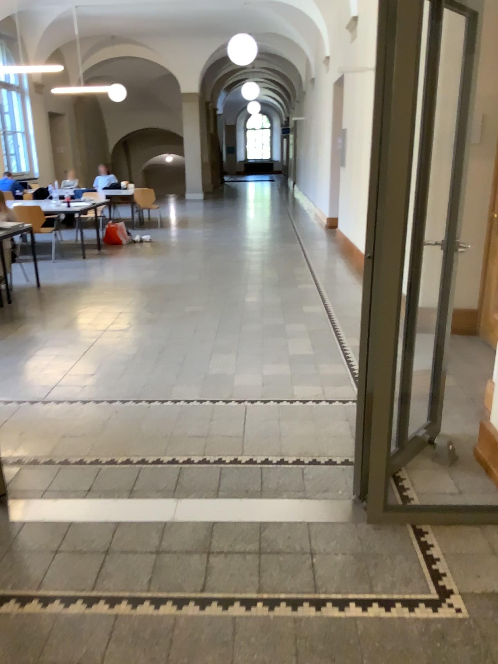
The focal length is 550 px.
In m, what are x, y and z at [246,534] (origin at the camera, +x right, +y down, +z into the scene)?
(-0.01, 0.86, 2.24)

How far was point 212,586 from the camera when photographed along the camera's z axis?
197 cm

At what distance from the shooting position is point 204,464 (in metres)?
2.75

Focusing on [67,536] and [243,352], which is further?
[243,352]

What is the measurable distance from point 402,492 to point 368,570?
506 mm

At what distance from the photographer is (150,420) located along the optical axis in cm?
322

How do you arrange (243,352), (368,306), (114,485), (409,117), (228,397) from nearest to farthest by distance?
(409,117)
(368,306)
(114,485)
(228,397)
(243,352)

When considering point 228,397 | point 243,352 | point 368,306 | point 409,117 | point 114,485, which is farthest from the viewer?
point 243,352

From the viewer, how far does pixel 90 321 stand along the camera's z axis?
4988 mm

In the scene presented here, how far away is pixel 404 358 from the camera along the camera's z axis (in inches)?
87.6

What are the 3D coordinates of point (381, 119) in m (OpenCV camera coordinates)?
(0.47, -0.73, 1.95)

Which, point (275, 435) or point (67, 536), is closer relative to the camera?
point (67, 536)

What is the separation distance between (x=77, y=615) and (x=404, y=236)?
174cm

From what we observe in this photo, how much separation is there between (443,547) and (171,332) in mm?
3054

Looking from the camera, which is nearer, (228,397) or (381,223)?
(381,223)

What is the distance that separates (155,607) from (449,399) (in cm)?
171

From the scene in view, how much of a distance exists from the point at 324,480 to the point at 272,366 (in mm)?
1483

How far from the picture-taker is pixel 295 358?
13.5 ft

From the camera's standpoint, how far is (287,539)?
2209 mm

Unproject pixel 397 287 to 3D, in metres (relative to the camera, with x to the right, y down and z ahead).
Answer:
(0.56, -0.14, 2.08)

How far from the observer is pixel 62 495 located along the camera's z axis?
8.22ft

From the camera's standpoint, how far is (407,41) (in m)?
1.90

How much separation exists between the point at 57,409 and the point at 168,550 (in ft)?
4.99
